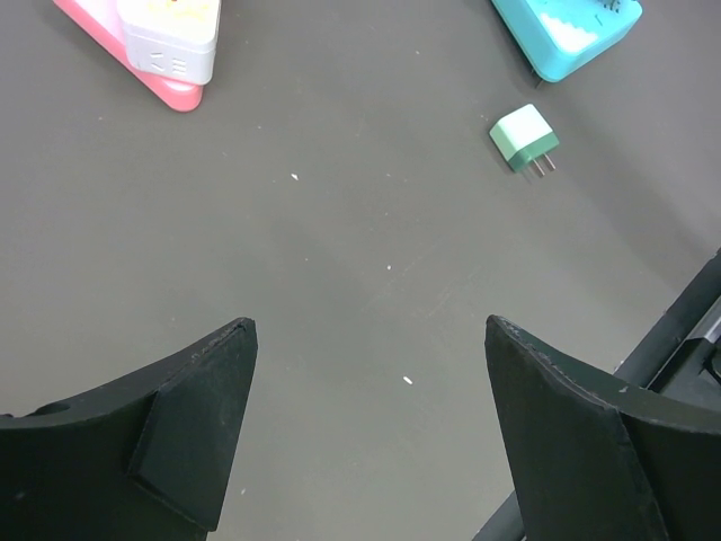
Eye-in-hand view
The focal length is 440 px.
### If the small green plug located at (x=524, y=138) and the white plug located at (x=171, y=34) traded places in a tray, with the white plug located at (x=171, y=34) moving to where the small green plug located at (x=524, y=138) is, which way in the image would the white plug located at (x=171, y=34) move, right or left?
Right

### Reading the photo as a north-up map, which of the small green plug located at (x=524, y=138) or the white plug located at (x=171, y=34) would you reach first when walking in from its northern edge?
The white plug

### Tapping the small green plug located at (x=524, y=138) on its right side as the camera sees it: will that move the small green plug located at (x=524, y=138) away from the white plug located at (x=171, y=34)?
No

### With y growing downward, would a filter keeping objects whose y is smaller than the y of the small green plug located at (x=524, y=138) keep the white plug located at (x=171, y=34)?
Yes

